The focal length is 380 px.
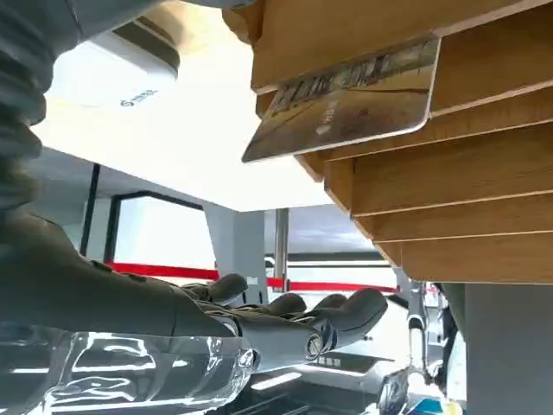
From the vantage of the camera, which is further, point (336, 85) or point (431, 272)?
point (431, 272)

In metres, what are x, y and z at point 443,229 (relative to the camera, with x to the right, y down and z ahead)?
(0.079, 0.010, 0.173)

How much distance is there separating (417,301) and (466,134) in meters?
2.083

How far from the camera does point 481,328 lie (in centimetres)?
25.8

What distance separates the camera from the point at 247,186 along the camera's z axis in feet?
1.788

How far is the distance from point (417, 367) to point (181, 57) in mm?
2112

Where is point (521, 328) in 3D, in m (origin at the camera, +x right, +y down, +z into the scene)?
(0.170, 0.084, 0.248)

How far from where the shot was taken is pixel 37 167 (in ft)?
9.430

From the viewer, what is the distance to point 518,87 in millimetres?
102

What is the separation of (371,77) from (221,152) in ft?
1.066

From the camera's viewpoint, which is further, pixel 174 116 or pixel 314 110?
pixel 174 116

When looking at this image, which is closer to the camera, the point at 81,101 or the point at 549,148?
the point at 549,148

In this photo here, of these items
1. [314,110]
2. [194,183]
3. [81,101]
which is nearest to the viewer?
[314,110]

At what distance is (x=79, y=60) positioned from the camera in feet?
0.687

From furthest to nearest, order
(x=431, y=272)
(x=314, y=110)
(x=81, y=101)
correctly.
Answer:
(x=81, y=101), (x=431, y=272), (x=314, y=110)

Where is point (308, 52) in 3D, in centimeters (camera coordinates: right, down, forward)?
(1.1, -5.0, 12.1)

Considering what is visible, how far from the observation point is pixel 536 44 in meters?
0.102

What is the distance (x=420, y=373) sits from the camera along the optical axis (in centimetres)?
192.6

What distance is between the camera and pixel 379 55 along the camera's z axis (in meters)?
0.107

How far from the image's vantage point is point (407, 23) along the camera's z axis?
0.101 metres

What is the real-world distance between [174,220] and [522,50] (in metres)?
3.623
